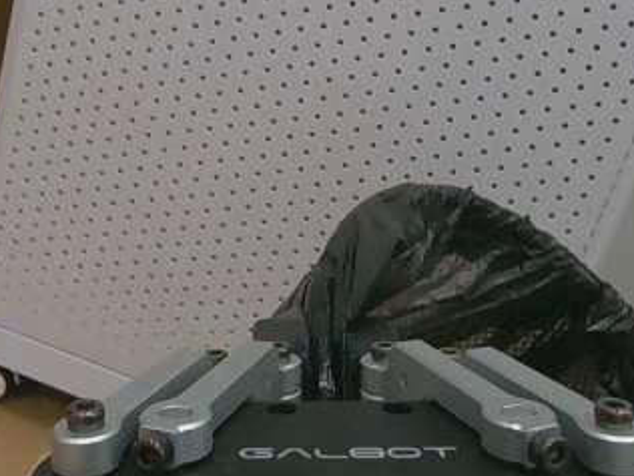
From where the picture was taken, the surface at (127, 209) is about 71.5 cm away.
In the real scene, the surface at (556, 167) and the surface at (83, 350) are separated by 46.9 cm, point to point.
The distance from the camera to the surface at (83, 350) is 77.4 cm.
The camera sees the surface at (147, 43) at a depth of 65.8 cm.
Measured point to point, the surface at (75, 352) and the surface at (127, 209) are 16.2 cm apart.
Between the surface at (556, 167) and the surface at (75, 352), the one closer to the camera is the surface at (556, 167).
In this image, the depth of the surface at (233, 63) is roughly 65.2 cm.
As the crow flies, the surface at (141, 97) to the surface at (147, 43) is 4.8 cm.
